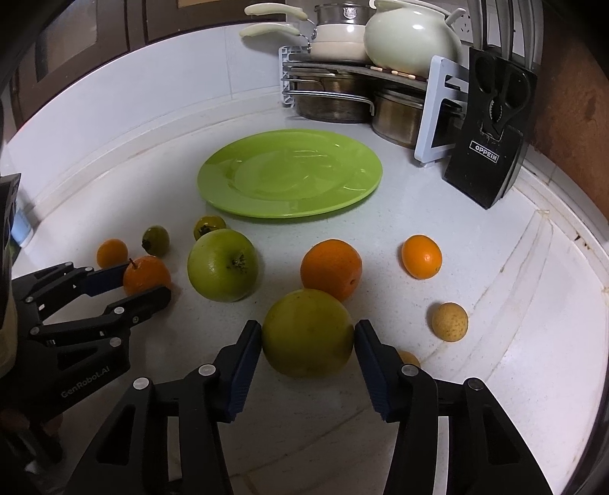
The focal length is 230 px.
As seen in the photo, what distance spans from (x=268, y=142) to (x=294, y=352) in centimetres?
31.1

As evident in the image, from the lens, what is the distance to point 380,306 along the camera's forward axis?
16.0 centimetres

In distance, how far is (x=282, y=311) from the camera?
0.360 ft

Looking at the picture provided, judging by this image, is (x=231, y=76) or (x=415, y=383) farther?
(x=231, y=76)

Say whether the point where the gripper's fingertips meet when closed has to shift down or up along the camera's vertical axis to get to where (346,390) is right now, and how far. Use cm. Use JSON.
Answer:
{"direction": "down", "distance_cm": 4.0}

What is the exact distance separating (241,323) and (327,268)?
71 mm

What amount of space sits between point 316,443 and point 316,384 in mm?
37

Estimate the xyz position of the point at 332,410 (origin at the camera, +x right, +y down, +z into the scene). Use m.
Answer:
(0.015, 0.086, 0.116)

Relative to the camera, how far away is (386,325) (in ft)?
0.493

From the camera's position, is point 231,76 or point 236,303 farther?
point 231,76

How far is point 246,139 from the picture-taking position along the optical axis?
31.0cm

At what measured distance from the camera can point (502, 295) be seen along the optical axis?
159mm

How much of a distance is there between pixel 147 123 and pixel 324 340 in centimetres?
55.7

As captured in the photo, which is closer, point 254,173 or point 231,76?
point 254,173

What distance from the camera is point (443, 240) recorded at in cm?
20.1

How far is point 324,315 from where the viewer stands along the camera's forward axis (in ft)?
0.349

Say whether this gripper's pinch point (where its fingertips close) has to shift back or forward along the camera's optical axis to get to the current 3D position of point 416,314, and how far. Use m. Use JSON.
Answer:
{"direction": "forward", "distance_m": 0.025}

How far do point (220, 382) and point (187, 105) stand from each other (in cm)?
55.6

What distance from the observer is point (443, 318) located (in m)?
0.132

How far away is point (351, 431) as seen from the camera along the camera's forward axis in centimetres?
10.7

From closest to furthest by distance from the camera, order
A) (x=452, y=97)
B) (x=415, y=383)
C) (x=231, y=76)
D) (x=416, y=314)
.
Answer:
1. (x=415, y=383)
2. (x=416, y=314)
3. (x=452, y=97)
4. (x=231, y=76)

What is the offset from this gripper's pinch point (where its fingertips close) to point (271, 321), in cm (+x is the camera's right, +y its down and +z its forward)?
(-1.8, -0.8, -2.0)

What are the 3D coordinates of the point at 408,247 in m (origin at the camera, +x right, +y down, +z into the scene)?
(0.077, -0.011, 0.168)

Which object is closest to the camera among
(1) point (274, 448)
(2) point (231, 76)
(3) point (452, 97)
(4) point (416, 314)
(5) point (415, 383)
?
(5) point (415, 383)

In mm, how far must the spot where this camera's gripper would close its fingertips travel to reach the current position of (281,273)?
61

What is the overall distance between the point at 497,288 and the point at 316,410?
18.8 centimetres

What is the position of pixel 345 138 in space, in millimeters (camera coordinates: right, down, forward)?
(55, -178, 303)
